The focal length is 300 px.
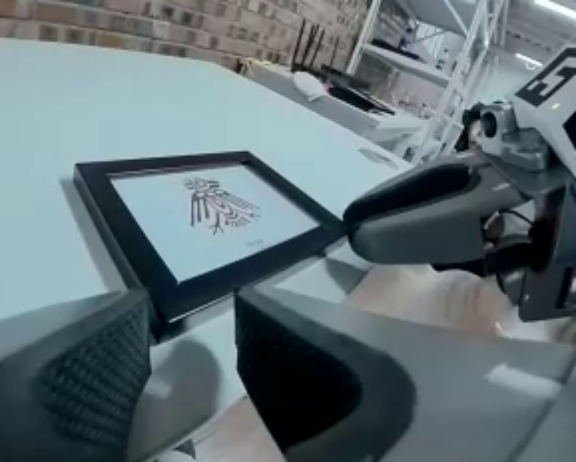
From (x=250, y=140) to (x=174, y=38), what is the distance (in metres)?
0.74

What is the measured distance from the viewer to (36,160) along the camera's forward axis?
5.69 inches

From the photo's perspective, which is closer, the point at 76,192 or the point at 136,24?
the point at 76,192

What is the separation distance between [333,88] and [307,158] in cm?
72.9

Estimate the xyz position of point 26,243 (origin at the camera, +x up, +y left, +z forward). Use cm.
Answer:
(-1.3, 11.3, 10.5)

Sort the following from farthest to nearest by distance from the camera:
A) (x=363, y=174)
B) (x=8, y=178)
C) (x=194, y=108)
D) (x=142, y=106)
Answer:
(x=363, y=174)
(x=194, y=108)
(x=142, y=106)
(x=8, y=178)

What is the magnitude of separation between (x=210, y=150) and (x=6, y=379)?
0.801 ft

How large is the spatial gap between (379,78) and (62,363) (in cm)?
281.9

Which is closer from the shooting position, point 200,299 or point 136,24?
point 200,299

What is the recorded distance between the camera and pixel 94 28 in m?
0.56

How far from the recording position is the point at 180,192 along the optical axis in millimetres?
172

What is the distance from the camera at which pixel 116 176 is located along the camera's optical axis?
15.5 cm

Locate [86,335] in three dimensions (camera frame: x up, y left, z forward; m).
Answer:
(-0.032, 0.052, 0.072)

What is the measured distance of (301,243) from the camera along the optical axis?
0.18 m

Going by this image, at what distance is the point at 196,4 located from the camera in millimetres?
756

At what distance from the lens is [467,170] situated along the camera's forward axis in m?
0.21

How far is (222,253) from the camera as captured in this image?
151 millimetres

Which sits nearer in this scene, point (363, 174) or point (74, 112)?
point (74, 112)

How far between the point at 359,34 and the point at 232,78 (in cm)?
159.8

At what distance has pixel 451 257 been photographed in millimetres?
175

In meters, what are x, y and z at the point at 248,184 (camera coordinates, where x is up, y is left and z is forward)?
(0.033, 0.028, 0.217)

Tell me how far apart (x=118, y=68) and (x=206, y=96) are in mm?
150

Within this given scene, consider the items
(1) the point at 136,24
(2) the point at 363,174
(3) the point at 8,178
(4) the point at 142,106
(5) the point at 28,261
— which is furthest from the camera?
(1) the point at 136,24
